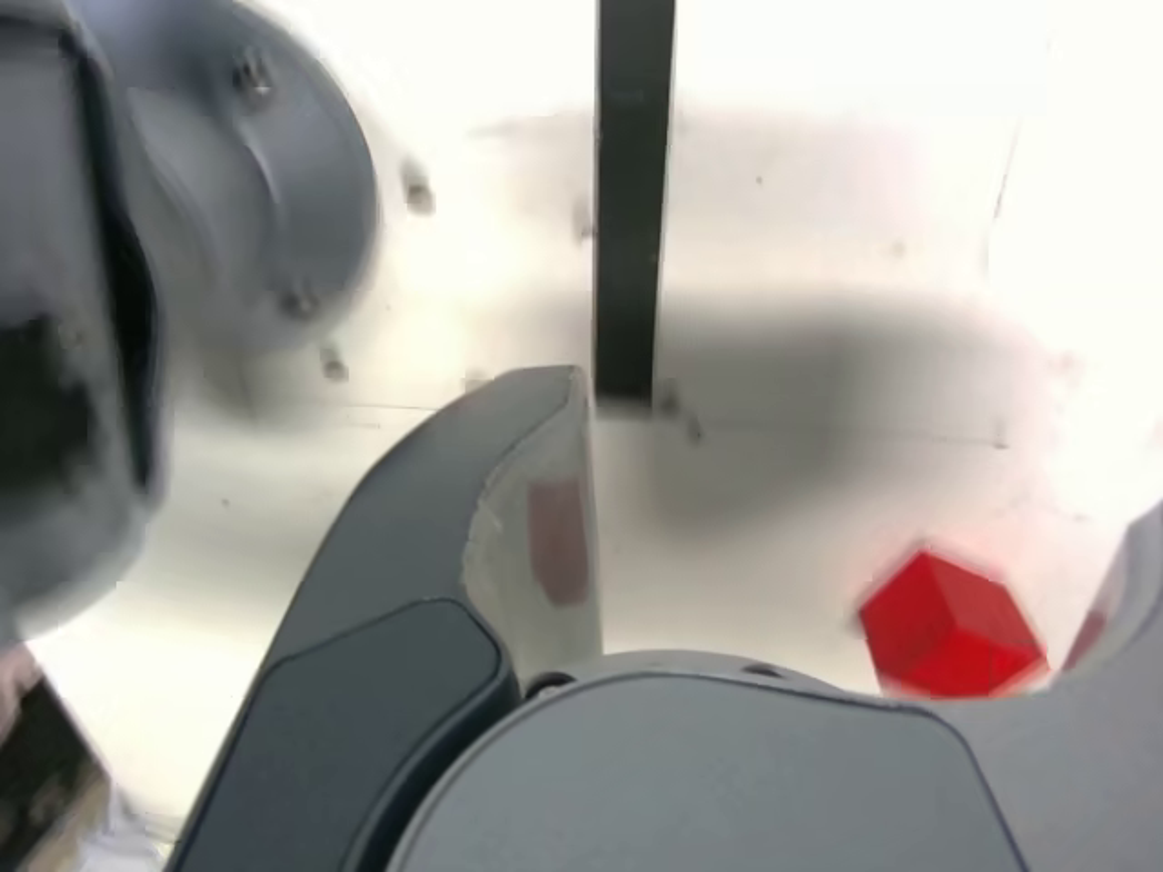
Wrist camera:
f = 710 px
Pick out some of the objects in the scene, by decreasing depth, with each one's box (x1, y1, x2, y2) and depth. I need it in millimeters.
1. red cube: [860, 550, 1047, 698], 242 mm
2. black metal bar: [594, 0, 676, 405], 180 mm

